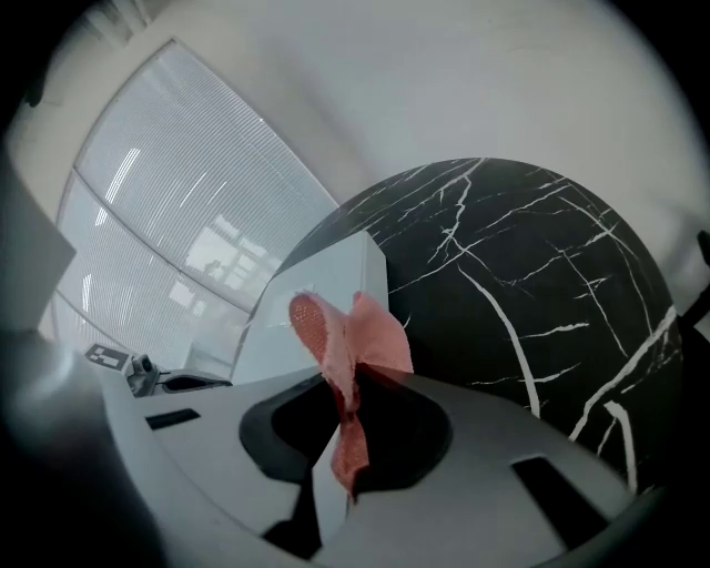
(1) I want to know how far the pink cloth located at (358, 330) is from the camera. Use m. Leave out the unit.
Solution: 0.107
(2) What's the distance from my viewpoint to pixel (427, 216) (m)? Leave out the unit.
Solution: 0.249
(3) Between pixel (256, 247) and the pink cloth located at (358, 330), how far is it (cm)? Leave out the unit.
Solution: 118.1
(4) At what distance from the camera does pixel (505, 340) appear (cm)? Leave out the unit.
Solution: 10.7
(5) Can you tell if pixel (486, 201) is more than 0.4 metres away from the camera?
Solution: no
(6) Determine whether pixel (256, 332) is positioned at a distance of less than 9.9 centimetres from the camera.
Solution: no
